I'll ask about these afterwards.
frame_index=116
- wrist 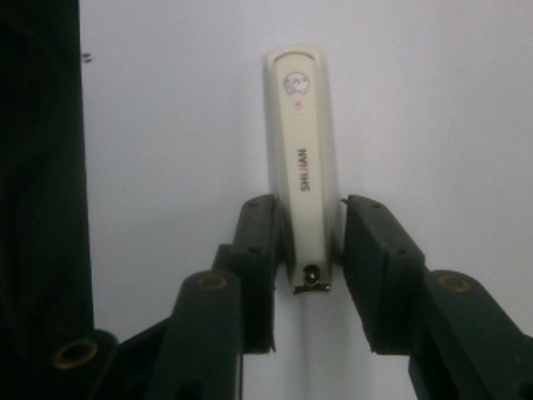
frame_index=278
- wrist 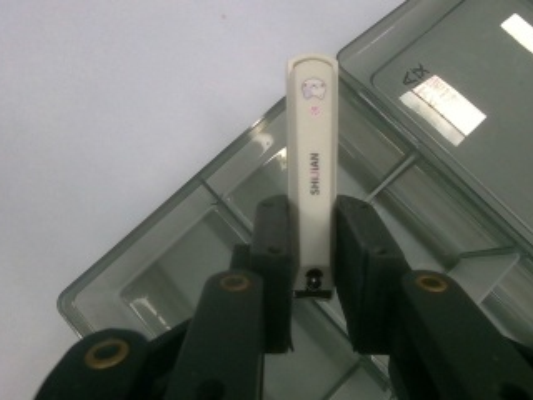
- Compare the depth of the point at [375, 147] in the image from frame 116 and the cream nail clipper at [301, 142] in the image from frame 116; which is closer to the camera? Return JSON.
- {"estimate": "cream nail clipper at [301, 142] in the image from frame 116"}
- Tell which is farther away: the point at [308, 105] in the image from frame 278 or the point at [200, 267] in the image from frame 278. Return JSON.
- {"estimate": "point at [200, 267] in the image from frame 278"}
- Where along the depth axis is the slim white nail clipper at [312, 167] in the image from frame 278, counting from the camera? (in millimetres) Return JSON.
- {"estimate_mm": 84}
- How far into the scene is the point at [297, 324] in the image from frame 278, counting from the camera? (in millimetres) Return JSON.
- {"estimate_mm": 158}
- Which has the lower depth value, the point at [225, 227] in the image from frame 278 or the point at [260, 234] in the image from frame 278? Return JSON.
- {"estimate": "point at [260, 234] in the image from frame 278"}
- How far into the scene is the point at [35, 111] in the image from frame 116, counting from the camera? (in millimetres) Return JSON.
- {"estimate_mm": 180}
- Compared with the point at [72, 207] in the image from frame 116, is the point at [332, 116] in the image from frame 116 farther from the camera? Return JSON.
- {"estimate": false}
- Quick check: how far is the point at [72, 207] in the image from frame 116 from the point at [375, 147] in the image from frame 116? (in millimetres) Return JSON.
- {"estimate_mm": 143}
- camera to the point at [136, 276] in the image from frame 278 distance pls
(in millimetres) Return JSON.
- {"estimate_mm": 165}
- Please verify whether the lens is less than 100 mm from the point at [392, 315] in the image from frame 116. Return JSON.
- {"estimate": true}
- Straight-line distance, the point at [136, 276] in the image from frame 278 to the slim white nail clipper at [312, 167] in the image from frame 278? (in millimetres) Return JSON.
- {"estimate_mm": 114}
